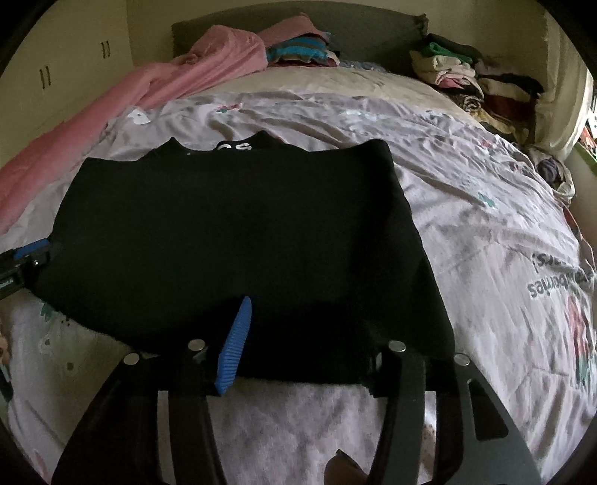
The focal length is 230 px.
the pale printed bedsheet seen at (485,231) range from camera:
176 millimeters
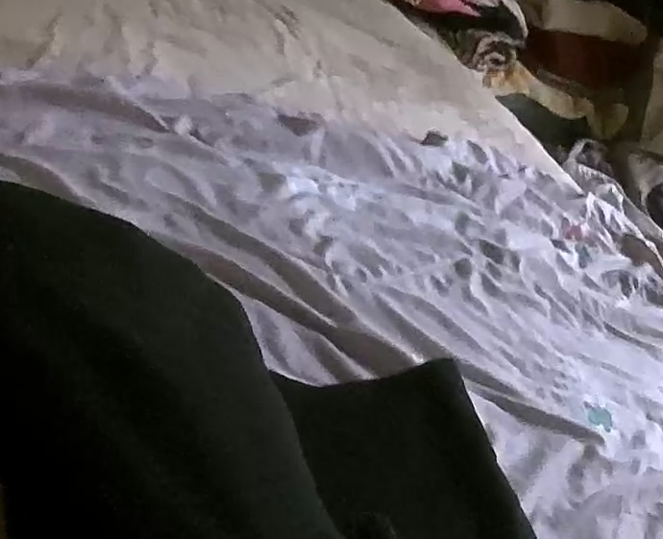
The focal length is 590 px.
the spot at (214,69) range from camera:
673 millimeters
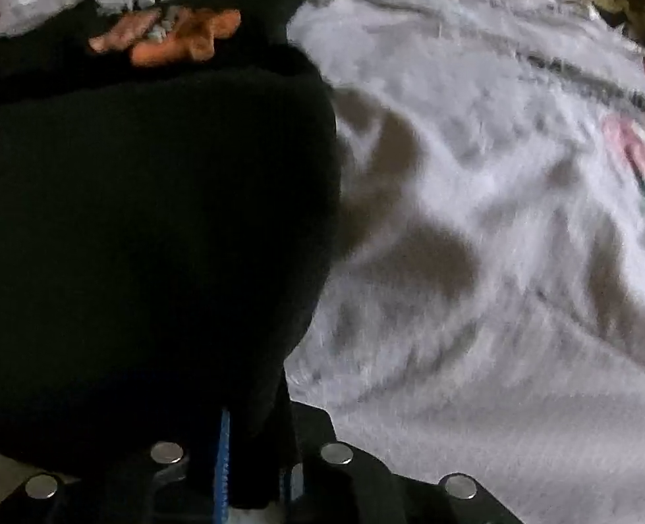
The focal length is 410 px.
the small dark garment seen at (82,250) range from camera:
138 millimeters
